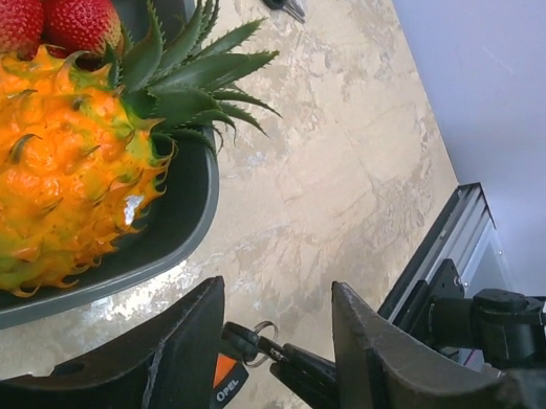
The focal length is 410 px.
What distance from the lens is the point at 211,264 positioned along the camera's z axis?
32.4 centimetres

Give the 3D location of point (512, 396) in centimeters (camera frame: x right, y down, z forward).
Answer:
(1.9, 1.5, 3.0)

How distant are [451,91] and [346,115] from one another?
271 millimetres

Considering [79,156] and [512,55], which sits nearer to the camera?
[79,156]

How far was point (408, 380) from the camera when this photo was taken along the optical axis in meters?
0.06

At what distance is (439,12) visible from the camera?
59.1cm

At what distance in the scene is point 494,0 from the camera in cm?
54.5

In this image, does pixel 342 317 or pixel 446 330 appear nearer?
pixel 342 317

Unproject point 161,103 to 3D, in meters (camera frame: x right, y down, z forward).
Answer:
(-0.056, -0.051, 0.212)

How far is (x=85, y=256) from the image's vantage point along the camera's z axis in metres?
0.20

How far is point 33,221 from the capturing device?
16.1 cm

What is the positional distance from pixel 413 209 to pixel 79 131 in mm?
464

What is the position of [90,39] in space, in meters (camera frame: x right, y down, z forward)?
(-0.094, -0.086, 0.219)

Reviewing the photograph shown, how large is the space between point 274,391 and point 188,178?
8.03 inches

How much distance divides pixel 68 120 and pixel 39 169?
0.02 meters

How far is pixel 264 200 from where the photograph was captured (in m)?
0.37

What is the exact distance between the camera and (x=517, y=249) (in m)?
0.71

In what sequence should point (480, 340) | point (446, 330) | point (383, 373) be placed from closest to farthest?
point (383, 373), point (480, 340), point (446, 330)

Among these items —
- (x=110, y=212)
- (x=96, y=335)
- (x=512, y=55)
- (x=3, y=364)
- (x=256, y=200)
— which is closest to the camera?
(x=110, y=212)

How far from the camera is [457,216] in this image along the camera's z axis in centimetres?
63.5

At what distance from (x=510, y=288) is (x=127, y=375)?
0.83m

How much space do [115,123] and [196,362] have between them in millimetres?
119

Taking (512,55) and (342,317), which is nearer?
(342,317)
